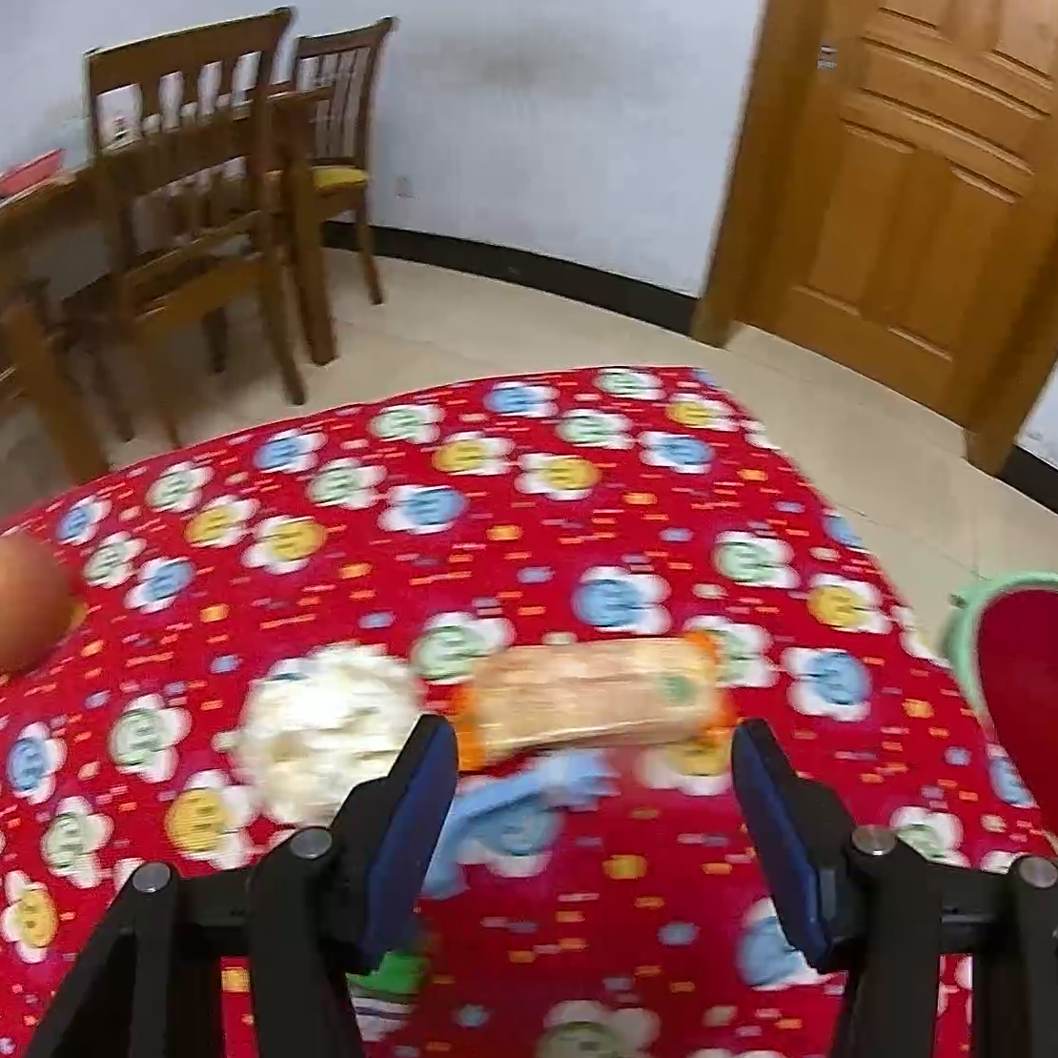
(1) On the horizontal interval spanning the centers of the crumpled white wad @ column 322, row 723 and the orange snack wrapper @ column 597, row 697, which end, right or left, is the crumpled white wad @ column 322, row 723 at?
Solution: left
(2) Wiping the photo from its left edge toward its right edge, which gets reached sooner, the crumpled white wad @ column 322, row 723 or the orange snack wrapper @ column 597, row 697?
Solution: the crumpled white wad
